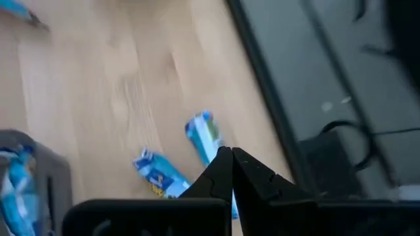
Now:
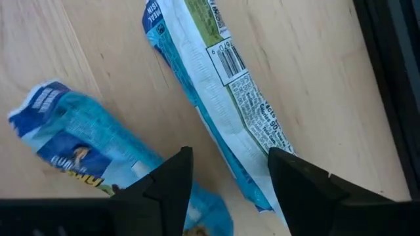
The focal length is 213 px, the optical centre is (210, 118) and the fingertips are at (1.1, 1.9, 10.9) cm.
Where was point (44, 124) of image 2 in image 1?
[149, 165]
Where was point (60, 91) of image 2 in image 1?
[152, 152]
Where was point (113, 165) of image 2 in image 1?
[174, 183]
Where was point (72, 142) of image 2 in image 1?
[157, 173]
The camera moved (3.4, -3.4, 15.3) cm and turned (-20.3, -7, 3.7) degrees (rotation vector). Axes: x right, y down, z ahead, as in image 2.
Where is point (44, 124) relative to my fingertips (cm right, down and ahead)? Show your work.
Same point in image 1: (149, 165)
Lens distortion: small
With the camera's turn undone = (149, 165) rotated by (20.3, 7, -3.7) degrees = (178, 91)
Shift in x = 178 - 44 = 134 px
Pixels from centre = 178 - 210 = -32 px
Depth = (focal length * move right - pixels from centre * move ahead) / shift = (213 * 3.4 - (-32) * 15.3) / 134 = (724.2 - (-489.6)) / 134 = 1213.8 / 134 = 9.1 cm
Right of the camera = (x - centre x) * depth / focal length = (44 - 210) * 9.1 / 213 = -7.1 cm
Down from the camera = (y - centre y) * depth / focal length = (124 - 118) * 9.1 / 213 = 0.3 cm
Offset = (right, down, depth) - fingertips = (-7.1, 0.3, 9.1) - (1.1, 1.9, 10.9) = (-8.2, -1.6, -1.8) cm
Would closing now pinch that exact spot? no
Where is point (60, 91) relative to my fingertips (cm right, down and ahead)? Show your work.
Same point in image 1: (152, 152)
Lens distortion: small
With the camera's turn undone = (152, 152) rotated by (20.3, 7, -3.7) degrees = (179, 79)
Shift in x = 179 - 60 = 119 px
Pixels from centre = 179 - 210 = -31 px
Depth = (focal length * move right - pixels from centre * move ahead) / shift = (213 * 3.4 - (-31) * 15.3) / 119 = (724.2 - (-474.3)) / 119 = 1198.5 / 119 = 10.1 cm
Right of the camera = (x - centre x) * depth / focal length = (60 - 210) * 10.1 / 213 = -7.1 cm
Down from the camera = (y - centre y) * depth / focal length = (91 - 118) * 10.1 / 213 = -1.3 cm
Offset = (right, down, depth) - fingertips = (-7.1, -1.3, 10.1) - (1.1, 1.9, 10.9) = (-8.2, -3.2, -0.8) cm
Would closing now pinch that exact spot? no
